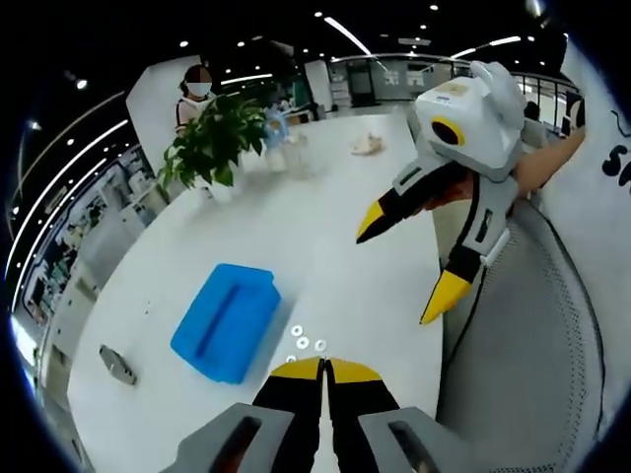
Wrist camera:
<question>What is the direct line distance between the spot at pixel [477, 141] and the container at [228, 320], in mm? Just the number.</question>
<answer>377</answer>
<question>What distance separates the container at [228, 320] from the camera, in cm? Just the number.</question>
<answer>30.1</answer>
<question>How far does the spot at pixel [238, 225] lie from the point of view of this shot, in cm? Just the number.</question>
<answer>49.7</answer>
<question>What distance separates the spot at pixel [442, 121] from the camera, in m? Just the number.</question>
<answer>0.096</answer>
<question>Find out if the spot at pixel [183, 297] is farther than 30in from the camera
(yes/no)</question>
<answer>no</answer>
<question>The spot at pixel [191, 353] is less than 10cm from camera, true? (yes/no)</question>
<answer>no</answer>
